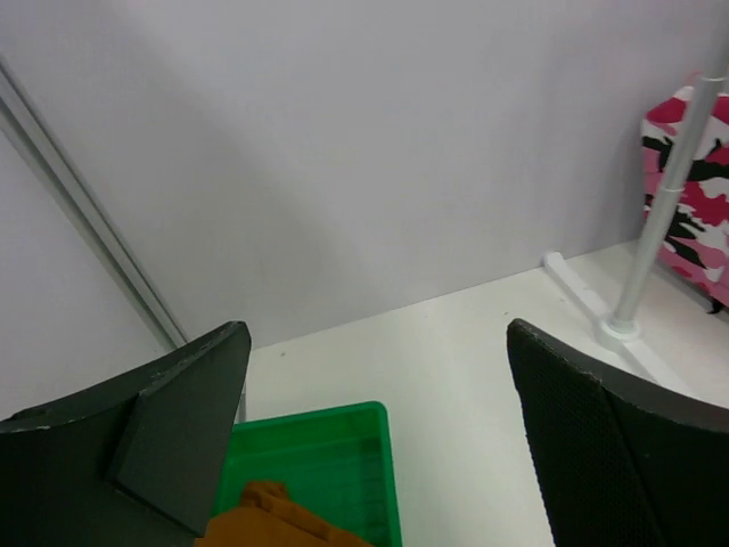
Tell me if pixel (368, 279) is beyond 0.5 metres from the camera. yep
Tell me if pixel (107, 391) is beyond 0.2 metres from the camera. nope
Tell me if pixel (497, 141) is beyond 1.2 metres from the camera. nope
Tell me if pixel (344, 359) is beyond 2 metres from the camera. nope
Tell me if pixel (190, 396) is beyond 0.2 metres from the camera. nope
